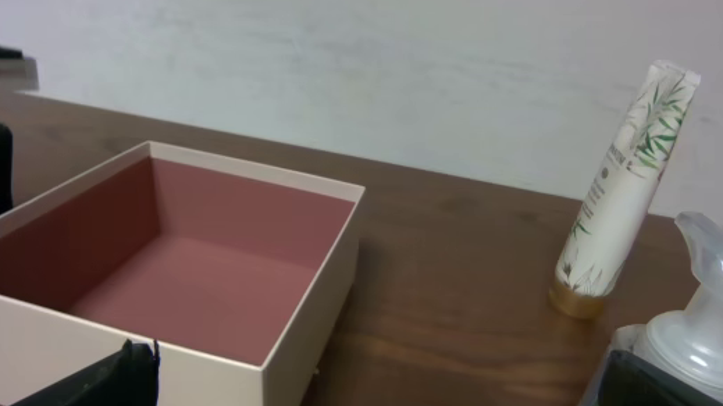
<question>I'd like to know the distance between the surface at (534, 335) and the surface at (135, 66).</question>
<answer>24.0 inches</answer>
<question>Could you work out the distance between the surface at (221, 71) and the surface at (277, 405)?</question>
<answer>19.5 inches</answer>
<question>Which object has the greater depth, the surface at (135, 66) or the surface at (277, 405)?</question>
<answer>the surface at (135, 66)</answer>
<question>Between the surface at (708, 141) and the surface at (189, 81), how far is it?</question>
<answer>25.9 inches</answer>
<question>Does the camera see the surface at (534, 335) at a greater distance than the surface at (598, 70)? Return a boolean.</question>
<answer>false</answer>
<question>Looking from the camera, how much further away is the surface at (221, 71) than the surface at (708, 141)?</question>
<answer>4.0 inches</answer>
